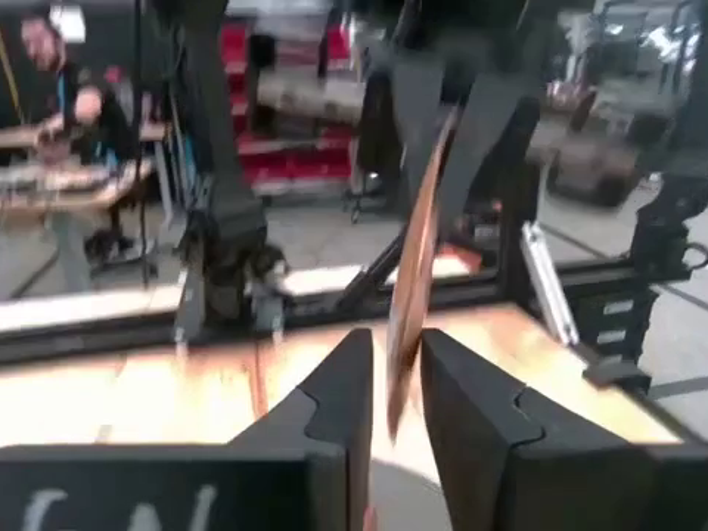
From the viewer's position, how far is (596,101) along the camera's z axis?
207 mm

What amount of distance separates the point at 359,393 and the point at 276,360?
45.6 cm

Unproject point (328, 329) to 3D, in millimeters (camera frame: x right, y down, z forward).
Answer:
(-31, 77, 574)

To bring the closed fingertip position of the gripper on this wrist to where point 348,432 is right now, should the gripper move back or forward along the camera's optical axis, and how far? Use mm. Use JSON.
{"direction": "back", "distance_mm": 47}

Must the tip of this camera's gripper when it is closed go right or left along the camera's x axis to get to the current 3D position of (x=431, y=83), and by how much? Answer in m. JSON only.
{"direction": "right", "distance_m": 0.020}

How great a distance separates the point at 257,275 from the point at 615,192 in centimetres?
45.0

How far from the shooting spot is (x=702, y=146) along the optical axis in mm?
613

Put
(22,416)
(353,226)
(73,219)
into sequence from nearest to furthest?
(22,416) < (73,219) < (353,226)

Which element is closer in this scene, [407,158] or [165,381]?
[407,158]

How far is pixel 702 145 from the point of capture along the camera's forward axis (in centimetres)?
61.2

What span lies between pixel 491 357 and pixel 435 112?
372 mm

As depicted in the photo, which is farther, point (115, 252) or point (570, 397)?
point (115, 252)

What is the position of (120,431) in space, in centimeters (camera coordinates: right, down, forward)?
(-20.4, 14.5, 41.4)

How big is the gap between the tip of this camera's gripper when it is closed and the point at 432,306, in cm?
50.5

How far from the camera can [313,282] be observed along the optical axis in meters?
0.683

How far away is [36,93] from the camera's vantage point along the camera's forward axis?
3947 mm

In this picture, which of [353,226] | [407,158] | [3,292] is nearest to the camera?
[407,158]

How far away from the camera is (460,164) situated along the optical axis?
0.571 feet

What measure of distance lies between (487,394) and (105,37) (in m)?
4.513

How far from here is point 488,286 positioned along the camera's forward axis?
0.637m

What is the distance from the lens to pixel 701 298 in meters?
2.441

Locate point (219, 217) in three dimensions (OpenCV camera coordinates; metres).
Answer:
(-0.138, -0.049, 0.488)

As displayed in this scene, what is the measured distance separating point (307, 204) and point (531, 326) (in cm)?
377.2

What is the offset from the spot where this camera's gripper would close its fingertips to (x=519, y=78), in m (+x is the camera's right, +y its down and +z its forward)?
(0.056, -0.094, 0.080)

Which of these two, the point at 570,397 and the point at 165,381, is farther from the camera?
the point at 165,381

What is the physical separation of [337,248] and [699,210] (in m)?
2.581

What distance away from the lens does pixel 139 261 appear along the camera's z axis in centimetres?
307.3
